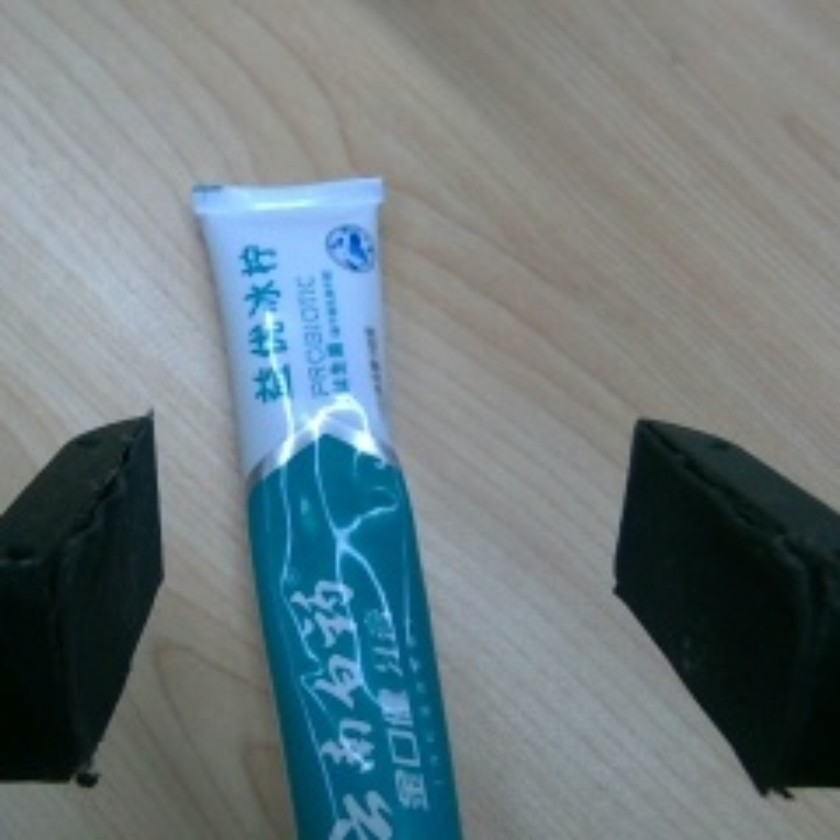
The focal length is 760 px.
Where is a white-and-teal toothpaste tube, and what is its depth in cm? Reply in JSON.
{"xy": [292, 236], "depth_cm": 17.3}
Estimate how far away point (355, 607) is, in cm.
15.0
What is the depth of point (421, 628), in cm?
15.3
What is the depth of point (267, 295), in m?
0.168
